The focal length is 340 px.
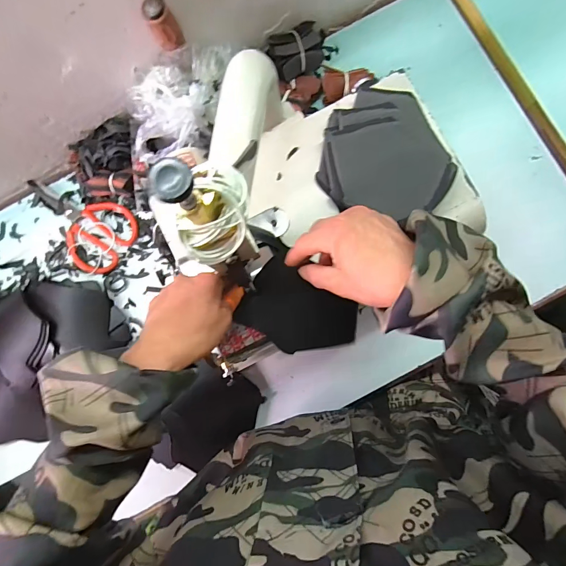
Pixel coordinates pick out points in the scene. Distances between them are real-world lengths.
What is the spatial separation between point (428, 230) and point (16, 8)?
44.6 centimetres

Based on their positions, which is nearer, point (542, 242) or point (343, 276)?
point (343, 276)

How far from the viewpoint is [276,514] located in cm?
27.7

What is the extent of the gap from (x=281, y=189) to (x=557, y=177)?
43.8cm

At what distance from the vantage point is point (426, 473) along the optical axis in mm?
273

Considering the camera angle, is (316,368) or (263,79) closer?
(263,79)

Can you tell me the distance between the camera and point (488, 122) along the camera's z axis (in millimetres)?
552

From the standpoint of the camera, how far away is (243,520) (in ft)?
0.93

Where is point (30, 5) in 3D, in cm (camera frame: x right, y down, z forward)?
(-25.3, -27.7, 34.8)

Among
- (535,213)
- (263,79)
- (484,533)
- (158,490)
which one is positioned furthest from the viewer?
(535,213)

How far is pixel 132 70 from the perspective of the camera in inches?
18.43

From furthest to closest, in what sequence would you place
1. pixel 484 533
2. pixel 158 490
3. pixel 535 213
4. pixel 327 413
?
1. pixel 535 213
2. pixel 158 490
3. pixel 327 413
4. pixel 484 533

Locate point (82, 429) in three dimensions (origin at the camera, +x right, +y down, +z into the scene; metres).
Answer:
(-0.139, 0.103, 0.238)

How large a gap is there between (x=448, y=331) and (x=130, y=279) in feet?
1.55

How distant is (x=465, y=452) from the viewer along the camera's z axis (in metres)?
0.33

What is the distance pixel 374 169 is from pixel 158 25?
0.971 feet

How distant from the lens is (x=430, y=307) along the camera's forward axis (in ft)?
0.77

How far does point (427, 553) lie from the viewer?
8.39 inches

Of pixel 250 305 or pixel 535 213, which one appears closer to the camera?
pixel 250 305

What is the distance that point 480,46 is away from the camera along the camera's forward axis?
1.796 feet

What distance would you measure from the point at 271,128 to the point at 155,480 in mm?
501

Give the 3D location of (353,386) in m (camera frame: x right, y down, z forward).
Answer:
(0.108, 0.161, 0.528)

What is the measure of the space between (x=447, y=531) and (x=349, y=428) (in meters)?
0.17
